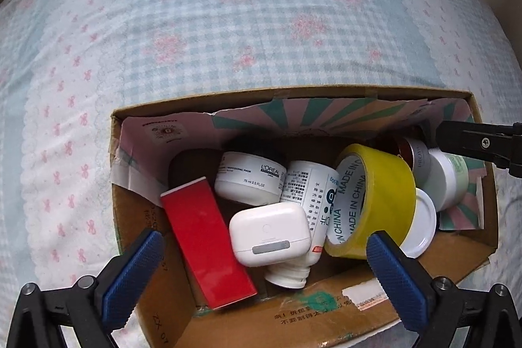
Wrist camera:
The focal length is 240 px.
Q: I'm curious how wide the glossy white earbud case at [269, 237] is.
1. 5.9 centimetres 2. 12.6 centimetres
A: 1
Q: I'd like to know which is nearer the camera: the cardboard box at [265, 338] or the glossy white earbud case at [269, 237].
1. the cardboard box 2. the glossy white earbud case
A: 1
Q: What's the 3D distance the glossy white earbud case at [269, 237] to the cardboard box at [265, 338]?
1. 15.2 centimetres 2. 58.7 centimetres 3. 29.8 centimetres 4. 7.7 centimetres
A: 4
